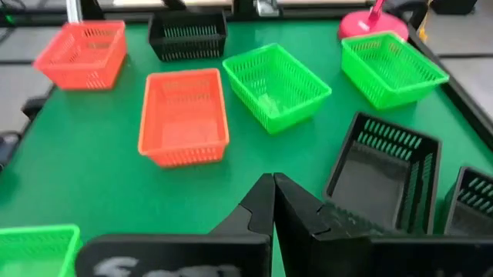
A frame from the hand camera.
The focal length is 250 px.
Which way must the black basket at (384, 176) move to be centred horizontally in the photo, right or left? left
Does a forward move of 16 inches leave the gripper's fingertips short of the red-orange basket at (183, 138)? no
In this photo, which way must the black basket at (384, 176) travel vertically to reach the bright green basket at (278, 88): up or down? up
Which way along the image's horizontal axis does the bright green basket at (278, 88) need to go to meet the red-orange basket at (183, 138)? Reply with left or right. left
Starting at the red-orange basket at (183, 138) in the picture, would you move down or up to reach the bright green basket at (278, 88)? up
